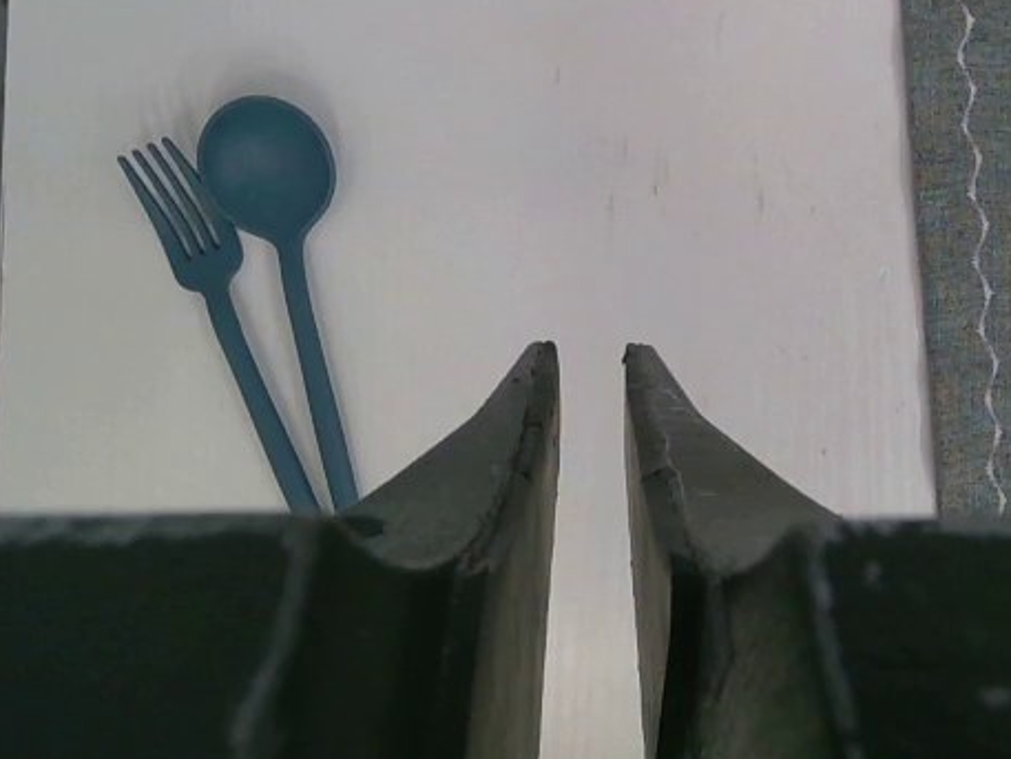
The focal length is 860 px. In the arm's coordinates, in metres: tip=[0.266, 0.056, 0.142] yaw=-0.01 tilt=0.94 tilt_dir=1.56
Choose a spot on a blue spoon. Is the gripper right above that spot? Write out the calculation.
Blue spoon: pixel (264, 156)
Going straight down, the gripper lands at: (594, 340)
Gap right in the picture ≈ -0.101 m
Gap up in the picture ≈ 0.057 m
Picture right, in the arm's axes = (cos(yaw), sin(yaw)) = (cos(-0.01), sin(-0.01)) = (1.000, -0.010)
Picture up, in the arm's axes = (-sin(yaw), cos(yaw)) = (0.010, 1.000)
Move = gap right × picture right + gap up × picture up = -0.101 × (1.000, -0.010) + 0.057 × (0.010, 1.000) = (-0.100, 0.058) m
New position = tip + move = (0.266, 0.056) + (-0.100, 0.058) = (0.166, 0.114) m
Length of the move = √((-0.100)² + 0.058²) = 0.116 m
Lined up (within 0.02 m)? 0.116 ≥ 0.02, so no
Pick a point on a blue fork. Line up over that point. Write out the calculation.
Blue fork: pixel (200, 240)
Going straight down, the gripper lands at: (594, 340)
Gap right in the picture ≈ -0.126 m
Gap up in the picture ≈ 0.033 m
Picture right, in the arm's axes = (cos(yaw), sin(yaw)) = (cos(-0.01), sin(-0.01)) = (1.000, -0.010)
Picture up, in the arm's axes = (-sin(yaw), cos(yaw)) = (0.010, 1.000)
Move = gap right × picture right + gap up × picture up = -0.126 × (1.000, -0.010) + 0.033 × (0.010, 1.000) = (-0.126, 0.034) m
New position = tip + move = (0.266, 0.056) + (-0.126, 0.034) = (0.140, 0.090) m
Length of the move = √((-0.126)² + 0.034²) = 0.131 m
Lined up already (within 0.02 m)? 0.131 ≥ 0.02, so no
